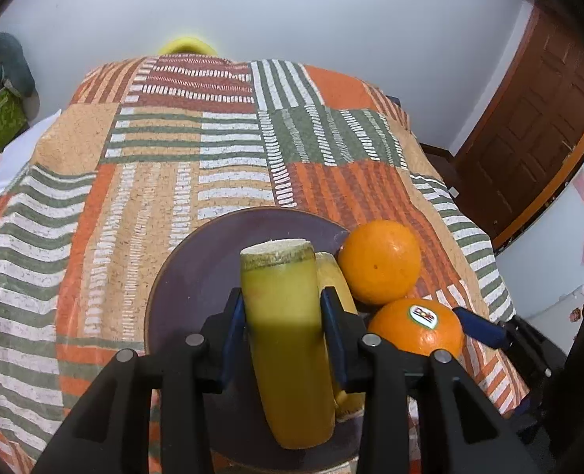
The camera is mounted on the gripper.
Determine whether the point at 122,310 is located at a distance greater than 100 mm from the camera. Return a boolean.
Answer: true
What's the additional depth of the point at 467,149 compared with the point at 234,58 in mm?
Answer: 662
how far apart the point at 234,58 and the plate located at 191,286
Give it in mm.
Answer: 1142
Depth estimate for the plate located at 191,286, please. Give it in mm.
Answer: 143
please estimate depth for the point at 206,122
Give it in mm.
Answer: 276
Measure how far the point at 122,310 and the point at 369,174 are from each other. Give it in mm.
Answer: 283
